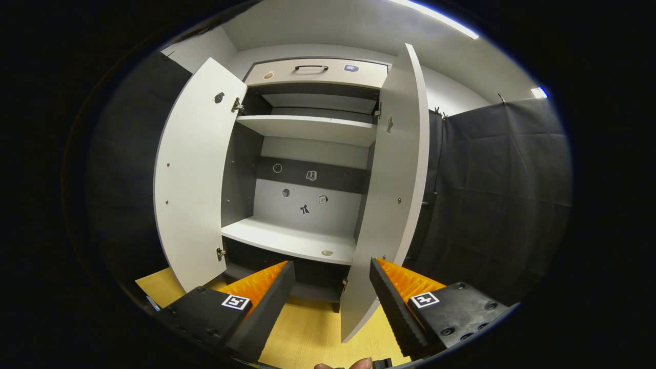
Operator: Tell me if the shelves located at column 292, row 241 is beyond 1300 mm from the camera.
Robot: No
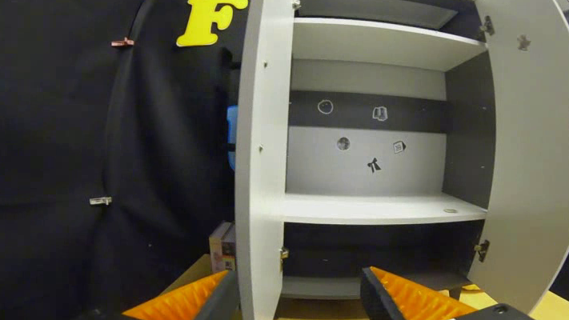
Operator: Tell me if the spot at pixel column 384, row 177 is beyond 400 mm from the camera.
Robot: Yes
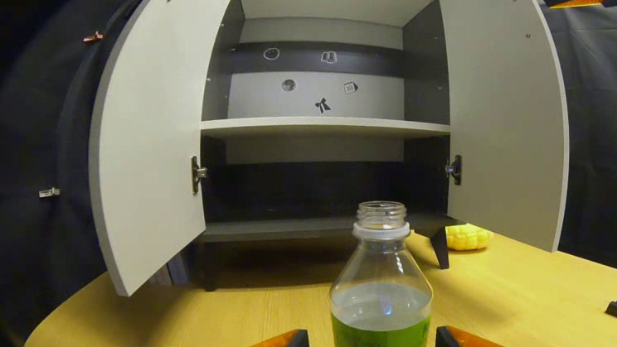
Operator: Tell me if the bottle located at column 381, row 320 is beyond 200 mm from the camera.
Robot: No
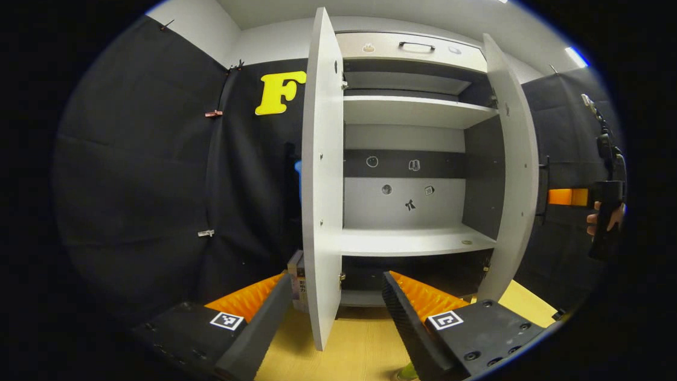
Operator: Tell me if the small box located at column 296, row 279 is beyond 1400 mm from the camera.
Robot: No
